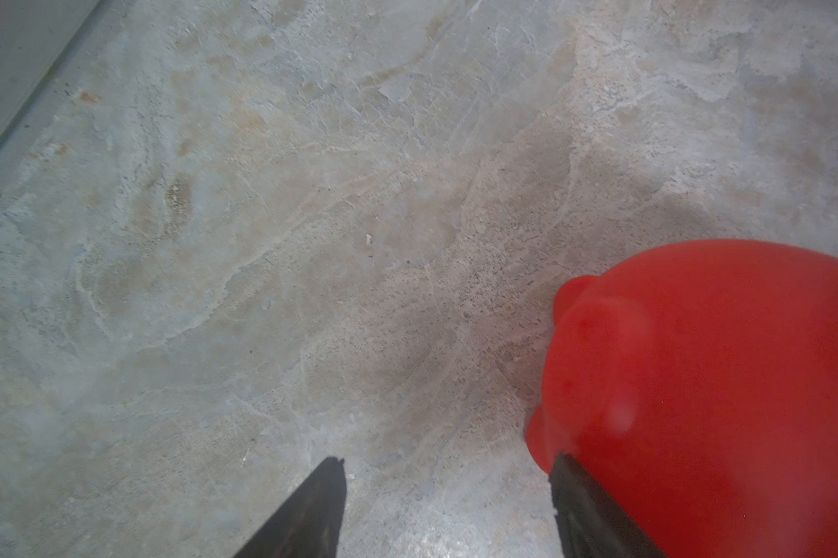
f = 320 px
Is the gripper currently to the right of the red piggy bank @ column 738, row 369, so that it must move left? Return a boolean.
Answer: false
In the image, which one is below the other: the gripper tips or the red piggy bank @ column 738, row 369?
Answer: the gripper tips
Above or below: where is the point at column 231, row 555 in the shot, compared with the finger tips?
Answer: below
